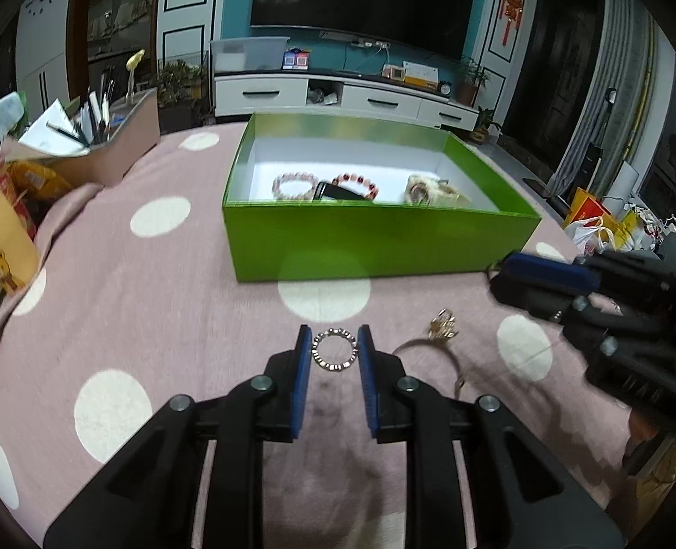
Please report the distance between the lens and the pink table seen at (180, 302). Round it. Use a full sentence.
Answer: The pink table seen at (180, 302) has a depth from the camera of 7 inches.
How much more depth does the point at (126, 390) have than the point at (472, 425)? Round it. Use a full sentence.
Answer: Behind the point at (472, 425), at a greater camera distance, sits the point at (126, 390), by 2 inches.
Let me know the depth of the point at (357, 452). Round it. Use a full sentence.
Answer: The point at (357, 452) appears at a camera distance of 5 inches.
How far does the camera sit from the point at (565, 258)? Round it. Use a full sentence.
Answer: The point at (565, 258) lies at roughly 12 inches from the camera.
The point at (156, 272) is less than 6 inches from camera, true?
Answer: nope
